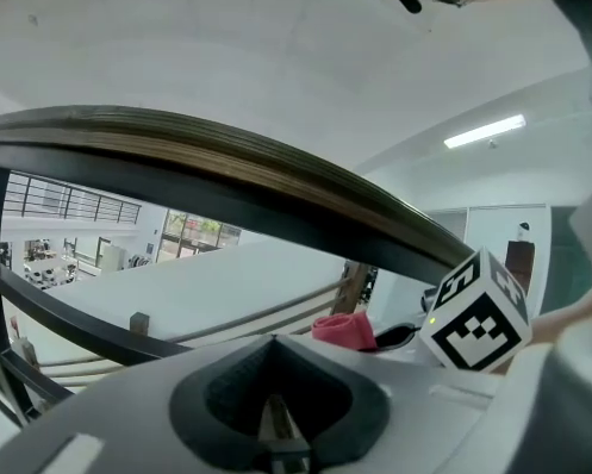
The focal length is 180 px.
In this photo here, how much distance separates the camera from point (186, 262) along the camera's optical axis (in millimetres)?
1272

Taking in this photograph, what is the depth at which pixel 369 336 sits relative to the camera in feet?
0.604

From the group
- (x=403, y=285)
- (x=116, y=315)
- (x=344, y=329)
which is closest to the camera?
(x=344, y=329)

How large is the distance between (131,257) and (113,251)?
713mm

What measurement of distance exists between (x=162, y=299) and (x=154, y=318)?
0.207 m

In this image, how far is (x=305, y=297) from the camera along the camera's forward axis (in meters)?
1.514

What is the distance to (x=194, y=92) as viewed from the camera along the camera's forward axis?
2.487m

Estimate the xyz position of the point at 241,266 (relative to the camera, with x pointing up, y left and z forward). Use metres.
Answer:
(-0.236, 0.443, 1.398)

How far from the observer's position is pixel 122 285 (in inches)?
42.90

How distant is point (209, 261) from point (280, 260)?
0.591 meters

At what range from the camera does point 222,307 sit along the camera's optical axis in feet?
4.384

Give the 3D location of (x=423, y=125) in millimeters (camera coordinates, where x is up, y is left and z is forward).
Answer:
(825, -952, 1106)

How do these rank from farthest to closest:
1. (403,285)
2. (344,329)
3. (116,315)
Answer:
(403,285) > (116,315) > (344,329)

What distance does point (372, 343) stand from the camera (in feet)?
0.593

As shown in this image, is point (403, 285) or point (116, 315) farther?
point (403, 285)

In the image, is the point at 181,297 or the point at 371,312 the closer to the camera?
the point at 181,297

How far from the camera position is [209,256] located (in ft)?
4.356

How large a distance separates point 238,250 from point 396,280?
2864 millimetres

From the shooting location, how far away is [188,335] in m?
1.219

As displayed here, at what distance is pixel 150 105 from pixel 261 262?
435.2cm

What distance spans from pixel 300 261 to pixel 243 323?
2.373 ft

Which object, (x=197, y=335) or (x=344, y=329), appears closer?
(x=344, y=329)

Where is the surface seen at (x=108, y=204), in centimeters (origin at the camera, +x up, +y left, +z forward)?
(114.3, 561.9, 378.1)
